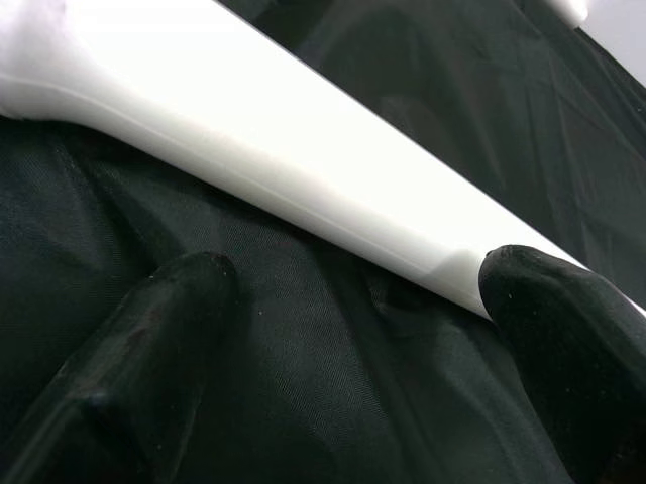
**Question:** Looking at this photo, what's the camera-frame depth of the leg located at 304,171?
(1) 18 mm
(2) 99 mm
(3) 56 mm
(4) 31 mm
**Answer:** 2

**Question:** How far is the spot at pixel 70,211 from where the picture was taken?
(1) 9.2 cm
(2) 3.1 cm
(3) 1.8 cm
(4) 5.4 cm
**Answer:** 1

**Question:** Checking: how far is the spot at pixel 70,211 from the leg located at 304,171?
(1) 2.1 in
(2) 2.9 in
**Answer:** 1

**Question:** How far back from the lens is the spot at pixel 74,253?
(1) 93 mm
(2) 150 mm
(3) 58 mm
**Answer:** 1

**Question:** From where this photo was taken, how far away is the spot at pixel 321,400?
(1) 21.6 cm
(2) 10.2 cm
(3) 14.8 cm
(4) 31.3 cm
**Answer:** 2

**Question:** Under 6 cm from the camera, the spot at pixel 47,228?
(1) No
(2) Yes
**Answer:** 1

